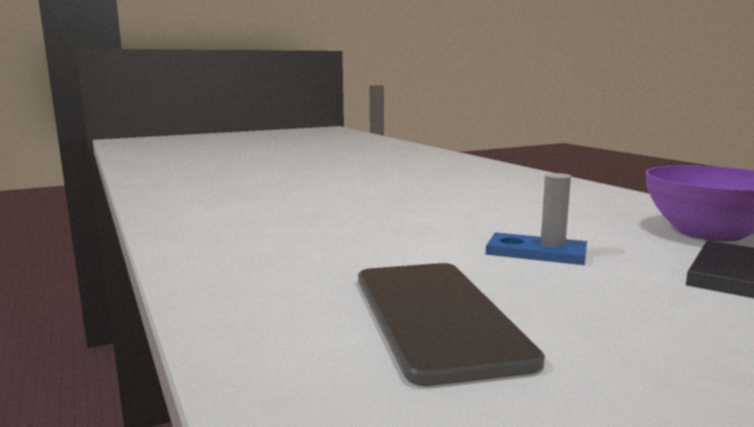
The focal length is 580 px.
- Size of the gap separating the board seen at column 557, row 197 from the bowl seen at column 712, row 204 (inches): 3.4 inches
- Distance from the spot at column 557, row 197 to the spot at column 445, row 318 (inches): 6.6 inches
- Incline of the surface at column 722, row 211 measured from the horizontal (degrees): 65 deg
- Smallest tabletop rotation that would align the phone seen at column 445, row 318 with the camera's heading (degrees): 12 deg
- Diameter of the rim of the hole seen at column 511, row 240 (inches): 0.8 inches
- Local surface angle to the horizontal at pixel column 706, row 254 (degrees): 0 deg
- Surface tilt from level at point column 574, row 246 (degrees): 0 deg
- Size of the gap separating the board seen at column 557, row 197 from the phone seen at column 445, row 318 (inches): 2.1 inches
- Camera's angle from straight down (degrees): 76 deg
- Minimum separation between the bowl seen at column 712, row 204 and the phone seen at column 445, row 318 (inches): 8.3 inches
